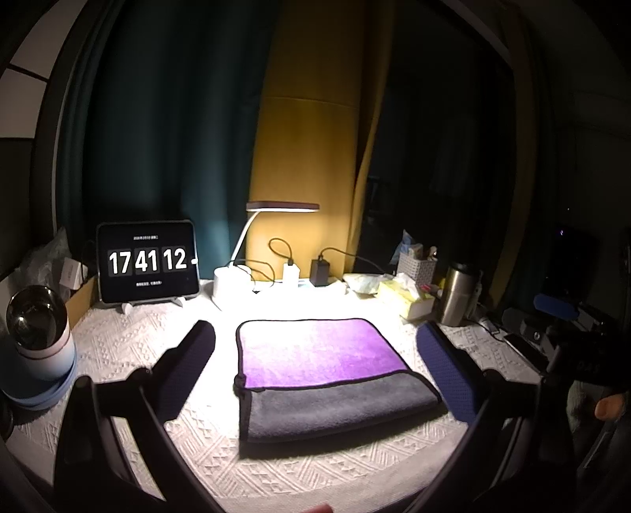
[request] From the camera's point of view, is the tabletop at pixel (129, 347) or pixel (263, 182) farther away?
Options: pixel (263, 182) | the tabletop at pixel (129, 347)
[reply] pixel (263, 182)
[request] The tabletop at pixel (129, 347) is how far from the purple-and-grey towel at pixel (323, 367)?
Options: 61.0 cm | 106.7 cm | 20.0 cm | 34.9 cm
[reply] 34.9 cm
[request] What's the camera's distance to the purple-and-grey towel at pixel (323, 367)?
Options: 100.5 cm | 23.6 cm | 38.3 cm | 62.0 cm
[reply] 38.3 cm
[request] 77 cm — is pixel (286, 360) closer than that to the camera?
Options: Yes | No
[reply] Yes
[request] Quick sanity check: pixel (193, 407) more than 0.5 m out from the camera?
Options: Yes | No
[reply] No
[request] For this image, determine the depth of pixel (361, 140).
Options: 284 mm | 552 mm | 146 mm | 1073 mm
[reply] 552 mm
